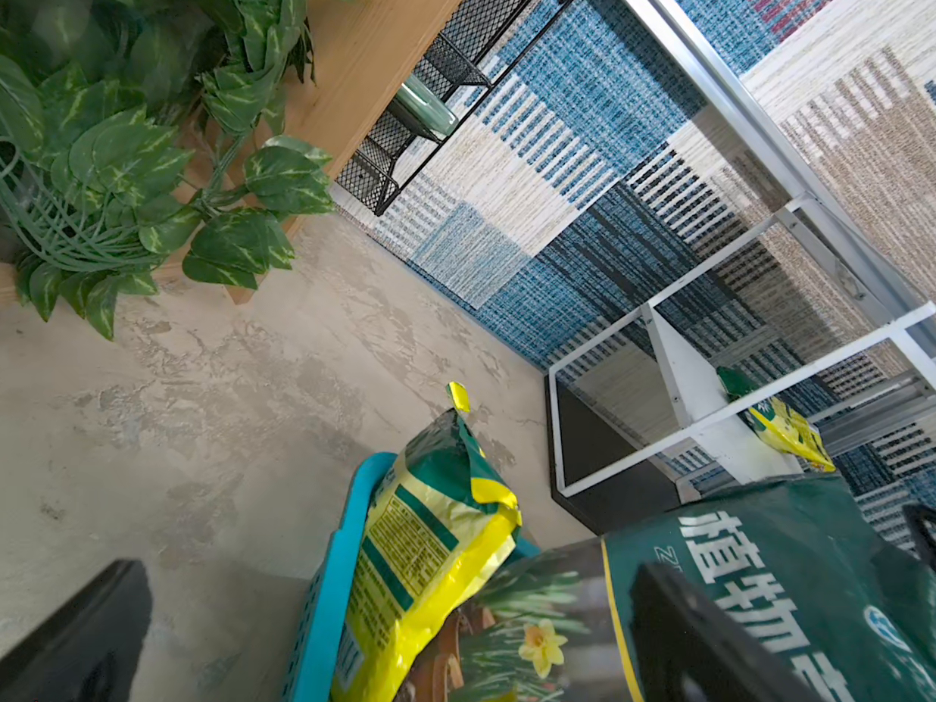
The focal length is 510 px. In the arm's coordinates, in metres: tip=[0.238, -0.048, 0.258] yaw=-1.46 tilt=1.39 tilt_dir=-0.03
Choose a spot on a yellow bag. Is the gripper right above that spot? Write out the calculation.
Yellow bag: pixel (442, 520)
Going straight down, the gripper lands: below the image
Offset right in the image ≈ 0.101 m
Offset up in the image ≈ 0.083 m
Image right, in the arm's axes = (cos(yaw), sin(yaw)) = (cos(-1.46), sin(-1.46)) = (0.111, -0.994)
Image up, in the arm's axes = (-sin(yaw), cos(yaw)) = (0.994, 0.111)
Move = offset right × image right + offset up × image up = 0.101 × (0.111, -0.994) + 0.083 × (0.994, 0.111) = (0.094, -0.091) m
New position = tip + move = (0.238, -0.048) + (0.094, -0.091) = (0.332, -0.139) m
Distance to move = √(0.094² + (-0.091)²) = 0.131 m
Lined up (within 0.02 m)? 0.131 ≥ 0.02, so no
